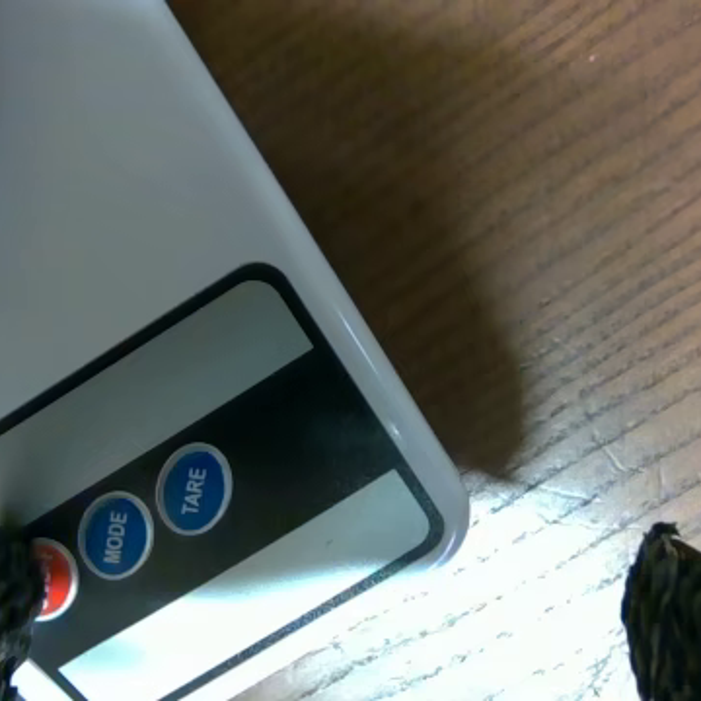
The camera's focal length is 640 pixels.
The left-right offset of the white scale at [113, 386] with respect to the end effector is 0.03 metres left.
The white scale at [113, 386] is at a depth of 0.09 metres.
For the arm to point straight at the white scale at [113, 386], its up/down shift in the gripper's own frame is 0.03 metres up.
